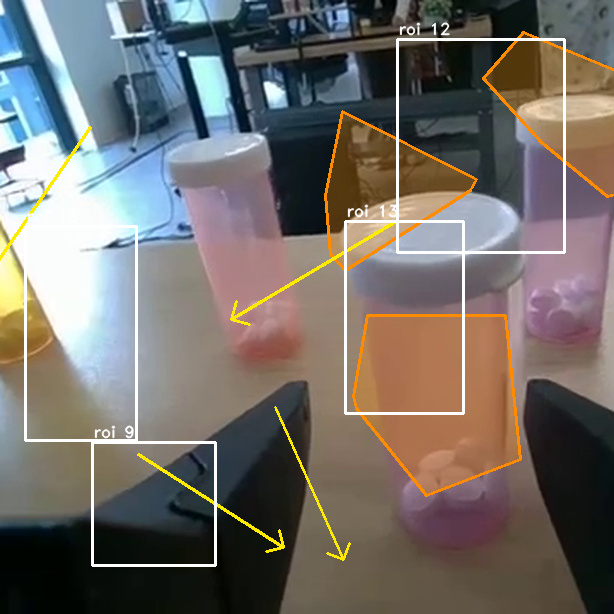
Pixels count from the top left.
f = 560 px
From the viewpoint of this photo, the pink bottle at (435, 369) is three inches away.
